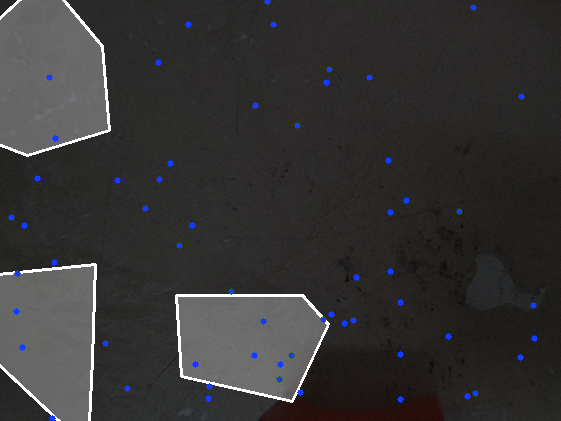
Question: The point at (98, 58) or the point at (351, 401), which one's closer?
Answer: the point at (351, 401)

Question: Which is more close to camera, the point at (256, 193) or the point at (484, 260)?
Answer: the point at (484, 260)

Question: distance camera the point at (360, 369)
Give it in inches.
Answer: 6.5 in

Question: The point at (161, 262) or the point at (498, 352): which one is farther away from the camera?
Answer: the point at (161, 262)

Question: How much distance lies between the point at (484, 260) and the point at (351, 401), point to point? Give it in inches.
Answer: 2.9 in

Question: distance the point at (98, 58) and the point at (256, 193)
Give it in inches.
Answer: 3.6 in

